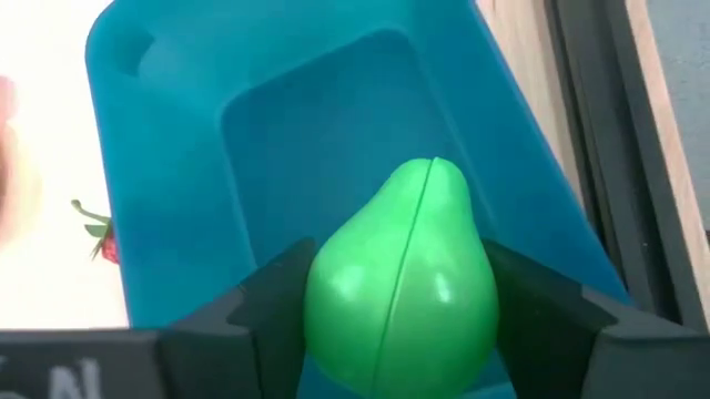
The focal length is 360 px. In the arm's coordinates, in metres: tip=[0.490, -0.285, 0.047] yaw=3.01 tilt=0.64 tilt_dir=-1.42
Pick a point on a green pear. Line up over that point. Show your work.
Green pear: pixel (402, 276)
Where the gripper would land: (388, 259)
Error right in the picture ≈ 0.006 m
Error up in the picture ≈ -0.006 m
Picture right, in the arm's axes = (cos(yaw), sin(yaw)) = (cos(3.01), sin(3.01)) = (-0.991, 0.131)
Picture up, in the arm's axes = (-sin(yaw), cos(yaw)) = (-0.131, -0.991)
Move = error right × picture right + error up × picture up = 0.006 × (-0.991, 0.131) + (-0.006) × (-0.131, -0.991) = (-0.005, 0.007) m
New position = tip + move = (0.490, -0.285) + (-0.005, 0.007) = (0.485, -0.278) m
Distance to move = √((-0.005)² + 0.007²) = 0.009 m
Lined up before moving (within 0.02 m)? 0.009 < 0.02, so yes
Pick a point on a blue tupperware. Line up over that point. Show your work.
Blue tupperware: pixel (190, 200)
Where the gripper would land: (388, 259)
Error right in the picture ≈ -0.082 m
Error up in the picture ≈ 0.026 m
Picture right, in the arm's axes = (cos(yaw), sin(yaw)) = (cos(3.01), sin(3.01)) = (-0.991, 0.131)
Picture up, in the arm's axes = (-sin(yaw), cos(yaw)) = (-0.131, -0.991)
Move = error right × picture right + error up × picture up = -0.082 × (-0.991, 0.131) + 0.026 × (-0.131, -0.991) = (0.078, -0.037) m
New position = tip + move = (0.490, -0.285) + (0.078, -0.037) = (0.568, -0.322) m
Distance to move = √(0.078² + (-0.037)²) = 0.086 m
Lined up before moving (within 0.02 m)? 0.086 ≥ 0.02, so no
